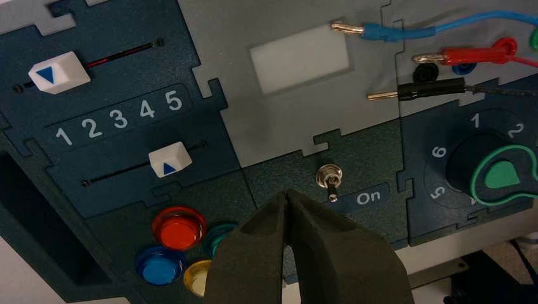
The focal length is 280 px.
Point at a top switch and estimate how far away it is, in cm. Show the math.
Position in the image: (58, 74)
Endpoints: (52, 58), (64, 90)
Apparent size = √((64 - 52)² + (90 - 58)²) = 34 px
True size ≈ 1.4 cm
Depth = focal length × true size / apparent size = 280 × 1.4 / 34 = 11.5 cm
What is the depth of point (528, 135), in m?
0.180
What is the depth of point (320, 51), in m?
0.142
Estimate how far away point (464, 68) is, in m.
0.151
